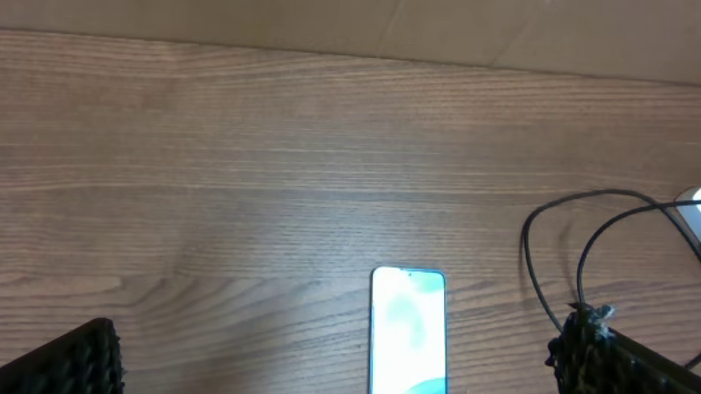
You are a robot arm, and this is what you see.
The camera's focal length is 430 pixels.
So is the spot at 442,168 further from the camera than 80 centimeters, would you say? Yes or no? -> No.
